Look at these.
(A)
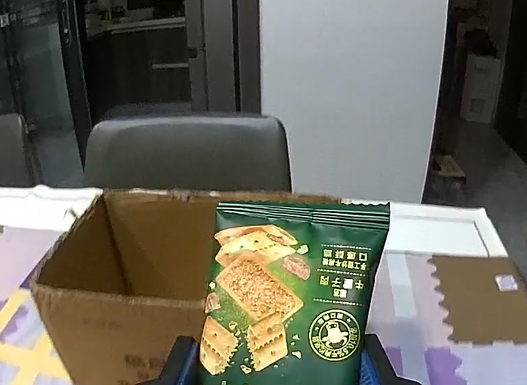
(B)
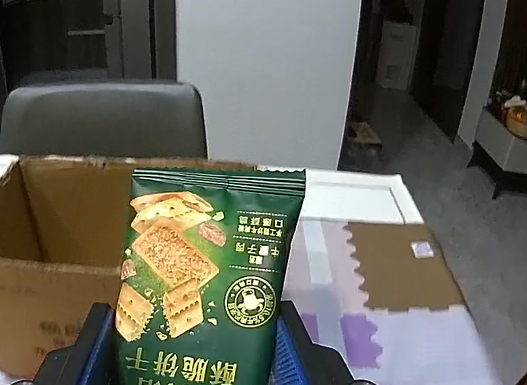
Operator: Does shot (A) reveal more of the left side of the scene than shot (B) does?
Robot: Yes.
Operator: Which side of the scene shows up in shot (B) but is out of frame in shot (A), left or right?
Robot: Right.
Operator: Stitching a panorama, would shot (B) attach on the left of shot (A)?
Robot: No.
